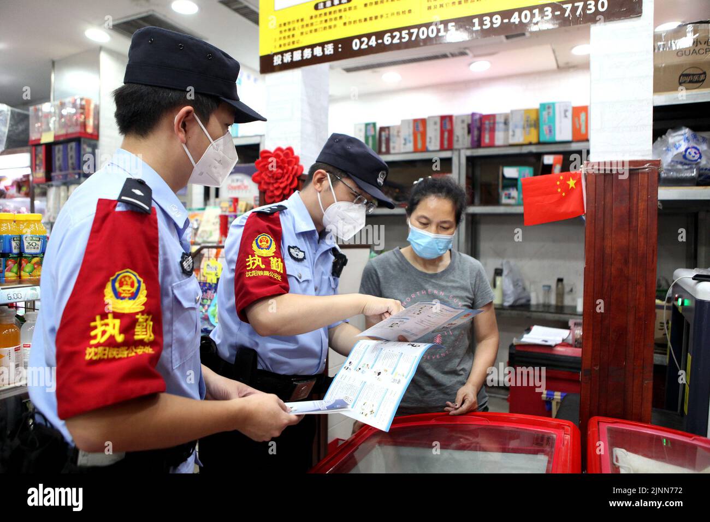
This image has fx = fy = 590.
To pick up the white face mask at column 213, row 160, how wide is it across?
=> 0.11 metres wide.
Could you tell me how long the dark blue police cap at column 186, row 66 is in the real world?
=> 0.27 metres.
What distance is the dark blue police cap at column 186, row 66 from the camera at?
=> It's 1.02 metres away.
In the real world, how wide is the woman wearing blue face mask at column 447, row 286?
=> The woman wearing blue face mask at column 447, row 286: about 0.38 metres.
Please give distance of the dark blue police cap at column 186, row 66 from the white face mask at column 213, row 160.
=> Around 0.17 metres, point to point.
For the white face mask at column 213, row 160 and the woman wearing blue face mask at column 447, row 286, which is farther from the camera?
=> the woman wearing blue face mask
